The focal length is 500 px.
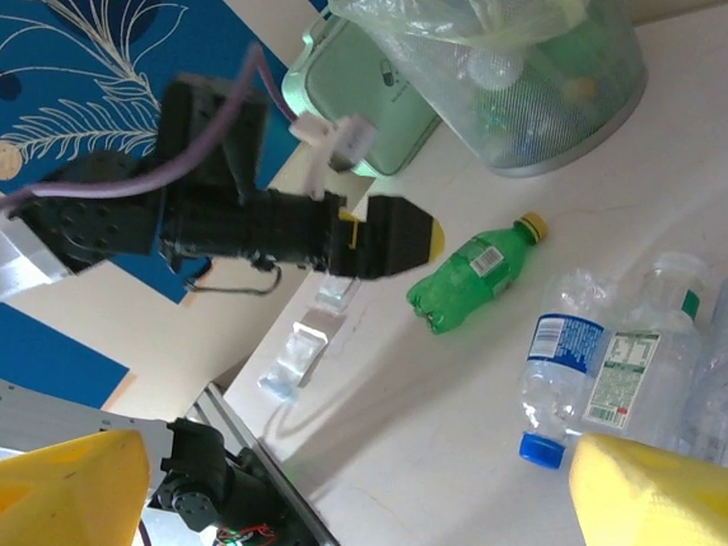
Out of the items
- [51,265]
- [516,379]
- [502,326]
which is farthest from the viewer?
[502,326]

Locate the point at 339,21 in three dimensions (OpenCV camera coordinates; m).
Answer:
(-0.036, -0.363, 0.719)

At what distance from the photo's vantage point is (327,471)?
54.4cm

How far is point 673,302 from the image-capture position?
35.9 cm

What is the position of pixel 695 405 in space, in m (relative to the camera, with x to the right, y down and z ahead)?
(0.205, 0.082, 0.311)

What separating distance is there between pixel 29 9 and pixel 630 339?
771 mm

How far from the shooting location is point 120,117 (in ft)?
2.300

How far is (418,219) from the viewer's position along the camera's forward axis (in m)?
0.366

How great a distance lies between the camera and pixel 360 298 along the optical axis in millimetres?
694

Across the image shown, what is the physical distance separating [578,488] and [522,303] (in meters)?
0.425

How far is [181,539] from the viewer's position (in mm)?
653

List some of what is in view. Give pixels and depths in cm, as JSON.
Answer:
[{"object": "green-and-white label", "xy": [635, 367], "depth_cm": 33.0}]

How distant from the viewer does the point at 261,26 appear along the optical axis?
0.785 metres

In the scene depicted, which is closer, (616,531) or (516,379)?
(616,531)

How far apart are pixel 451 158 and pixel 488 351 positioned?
1.168 ft

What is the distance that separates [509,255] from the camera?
0.502 m

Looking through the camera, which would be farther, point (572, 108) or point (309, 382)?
point (309, 382)

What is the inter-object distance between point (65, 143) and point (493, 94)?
56.3 cm
